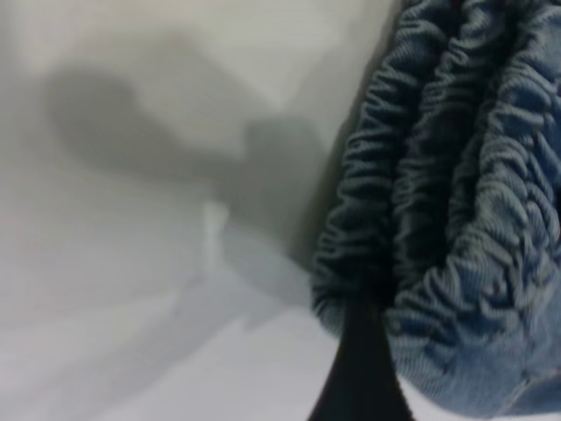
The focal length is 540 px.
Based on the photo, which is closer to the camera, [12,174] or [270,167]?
[12,174]

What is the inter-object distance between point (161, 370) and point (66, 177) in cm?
6.1

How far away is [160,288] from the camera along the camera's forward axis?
0.443ft

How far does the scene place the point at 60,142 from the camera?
108 millimetres

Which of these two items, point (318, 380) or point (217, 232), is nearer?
point (217, 232)

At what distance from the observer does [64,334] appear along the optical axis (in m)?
0.122

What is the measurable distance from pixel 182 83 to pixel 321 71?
0.136 feet

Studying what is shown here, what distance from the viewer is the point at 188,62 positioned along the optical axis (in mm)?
119

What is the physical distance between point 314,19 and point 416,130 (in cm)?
4.0

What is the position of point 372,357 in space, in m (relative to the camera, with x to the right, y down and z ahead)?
(0.016, 0.026, 0.098)

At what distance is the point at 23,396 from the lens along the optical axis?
0.121 m

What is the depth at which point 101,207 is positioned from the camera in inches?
4.63

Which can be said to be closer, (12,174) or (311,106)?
(12,174)

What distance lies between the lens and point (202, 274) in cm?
14.2

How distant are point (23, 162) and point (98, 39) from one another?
0.092ft

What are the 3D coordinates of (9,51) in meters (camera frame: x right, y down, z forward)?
(-0.050, -0.030, 0.097)

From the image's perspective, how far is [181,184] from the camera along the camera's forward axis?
0.129 m
